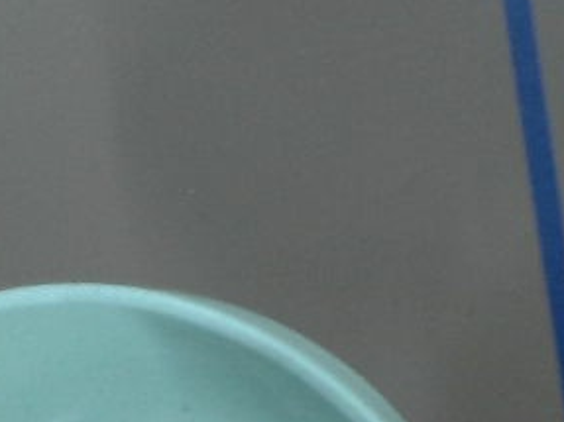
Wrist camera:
Euclidean distance pixel x=433, y=6 to pixel x=209, y=0 (mm):
95
estimated depth of pixel x=89, y=212 (mm):
399
nearest to cam (pixel x=433, y=6|pixel x=65, y=122):
pixel x=433, y=6
